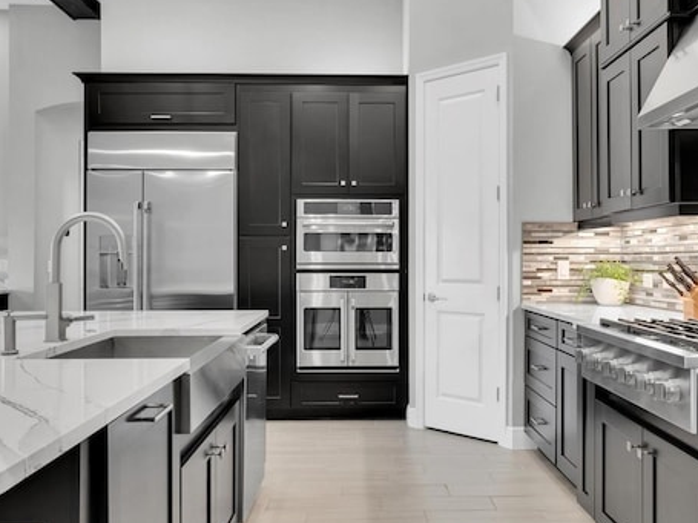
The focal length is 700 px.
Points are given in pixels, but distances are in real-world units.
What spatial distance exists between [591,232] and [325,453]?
2219 millimetres

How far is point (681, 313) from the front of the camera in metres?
3.44

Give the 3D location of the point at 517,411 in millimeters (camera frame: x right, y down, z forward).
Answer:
(1078, 959, 4412)

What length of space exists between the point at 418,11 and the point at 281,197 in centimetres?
166

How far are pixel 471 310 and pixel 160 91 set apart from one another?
9.33 ft

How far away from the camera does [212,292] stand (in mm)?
5222

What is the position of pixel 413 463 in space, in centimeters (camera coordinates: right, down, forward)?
(38, 119, 408)

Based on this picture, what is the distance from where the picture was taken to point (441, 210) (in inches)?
187

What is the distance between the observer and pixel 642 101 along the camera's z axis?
311 centimetres

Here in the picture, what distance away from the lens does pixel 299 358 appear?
525 centimetres

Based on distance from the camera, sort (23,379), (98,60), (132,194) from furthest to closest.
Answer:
(98,60)
(132,194)
(23,379)

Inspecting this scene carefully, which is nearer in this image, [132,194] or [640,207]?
[640,207]

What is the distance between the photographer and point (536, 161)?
445cm

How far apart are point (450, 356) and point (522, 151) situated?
1459 millimetres

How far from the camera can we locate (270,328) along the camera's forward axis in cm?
525

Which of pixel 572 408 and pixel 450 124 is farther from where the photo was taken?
pixel 450 124

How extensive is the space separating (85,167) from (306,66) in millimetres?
1919

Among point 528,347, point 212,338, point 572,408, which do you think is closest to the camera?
point 212,338

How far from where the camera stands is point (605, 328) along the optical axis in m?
2.81

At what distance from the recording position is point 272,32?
5.76 meters

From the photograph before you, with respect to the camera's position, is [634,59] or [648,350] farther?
[634,59]

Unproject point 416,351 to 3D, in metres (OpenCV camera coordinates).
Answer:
(0.48, 0.64, 4.94)

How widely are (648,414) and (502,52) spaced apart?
2814mm
